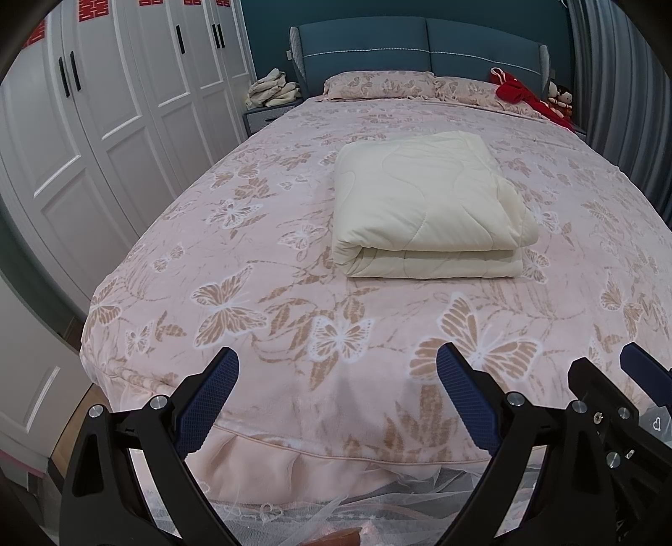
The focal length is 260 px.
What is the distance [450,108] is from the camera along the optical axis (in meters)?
1.014

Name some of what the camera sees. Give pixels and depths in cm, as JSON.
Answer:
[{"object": "folded quilt", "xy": [423, 200], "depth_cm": 26.4}, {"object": "bed", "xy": [261, 235], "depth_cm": 42.0}]

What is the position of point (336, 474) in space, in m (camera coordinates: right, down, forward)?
(0.000, 0.177, 0.178)

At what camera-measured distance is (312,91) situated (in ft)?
5.049

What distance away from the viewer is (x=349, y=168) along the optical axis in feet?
1.148

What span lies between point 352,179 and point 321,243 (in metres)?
0.110

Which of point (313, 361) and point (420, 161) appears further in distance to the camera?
point (420, 161)

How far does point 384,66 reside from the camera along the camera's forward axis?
1.307m

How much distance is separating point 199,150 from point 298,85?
0.891 metres

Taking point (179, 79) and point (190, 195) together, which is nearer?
point (190, 195)

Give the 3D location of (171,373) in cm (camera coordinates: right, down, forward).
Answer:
(-19.7, 12.0, 24.8)

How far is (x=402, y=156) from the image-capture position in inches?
12.58

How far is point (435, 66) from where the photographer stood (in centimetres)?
125.5

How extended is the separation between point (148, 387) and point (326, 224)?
0.358 metres

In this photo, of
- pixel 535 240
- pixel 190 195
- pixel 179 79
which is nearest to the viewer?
pixel 535 240

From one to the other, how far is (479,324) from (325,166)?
19.39 inches

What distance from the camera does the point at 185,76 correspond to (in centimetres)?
98.7

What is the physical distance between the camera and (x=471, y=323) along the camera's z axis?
0.261m
